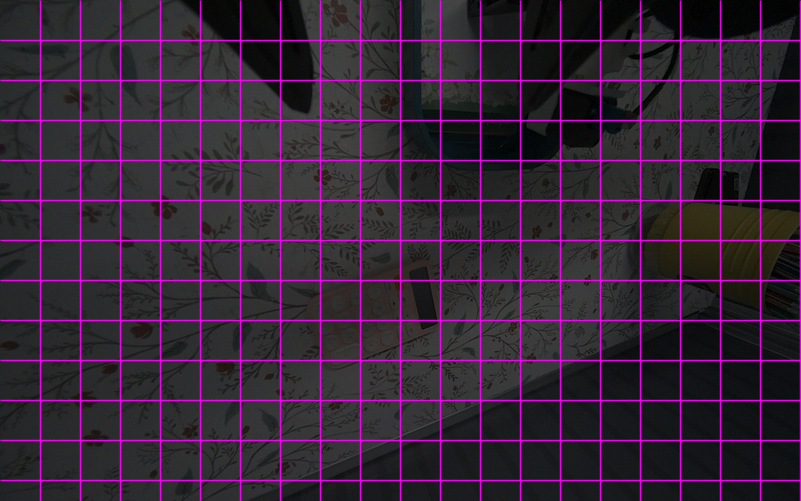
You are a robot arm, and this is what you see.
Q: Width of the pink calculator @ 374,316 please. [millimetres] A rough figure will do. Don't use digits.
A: eighty-seven millimetres
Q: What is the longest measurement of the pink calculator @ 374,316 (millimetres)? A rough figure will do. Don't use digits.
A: one hundred forty-two millimetres
